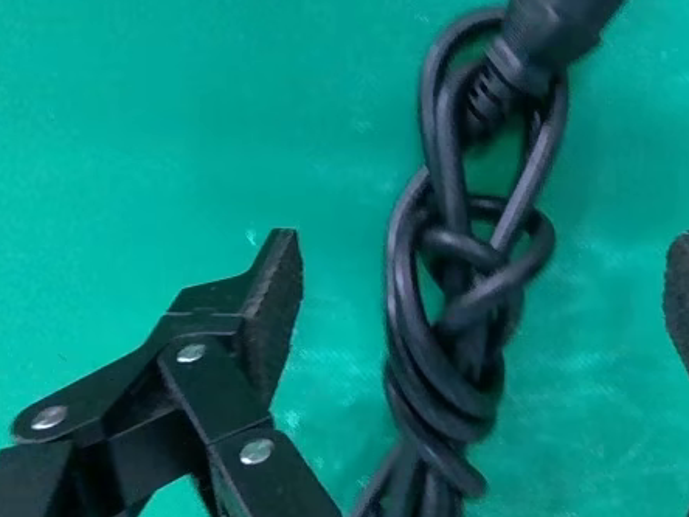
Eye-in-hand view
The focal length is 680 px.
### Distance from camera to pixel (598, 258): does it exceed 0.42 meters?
No

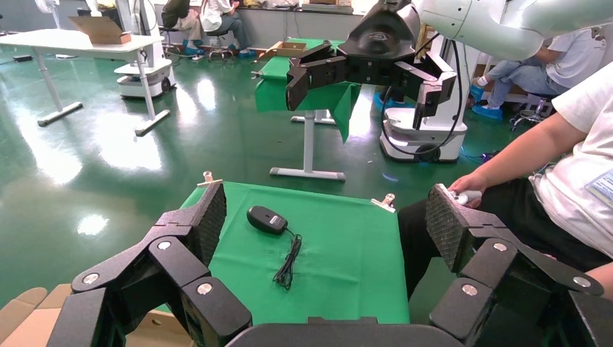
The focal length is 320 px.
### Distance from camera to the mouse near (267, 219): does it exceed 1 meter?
No

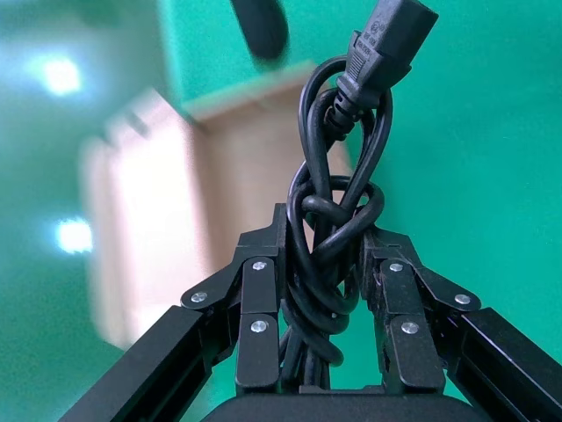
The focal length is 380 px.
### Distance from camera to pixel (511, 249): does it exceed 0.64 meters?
No

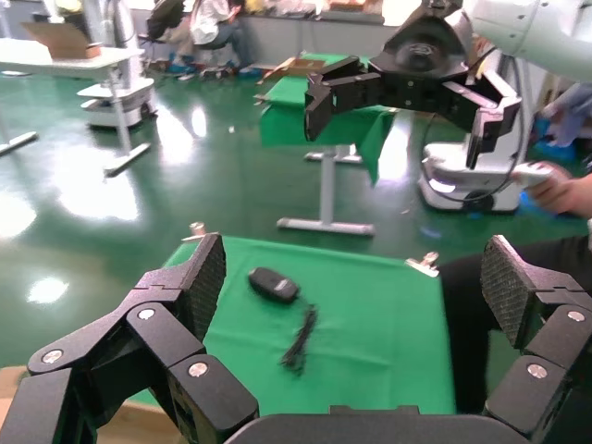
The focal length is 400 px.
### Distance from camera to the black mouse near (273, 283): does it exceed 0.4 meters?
Yes

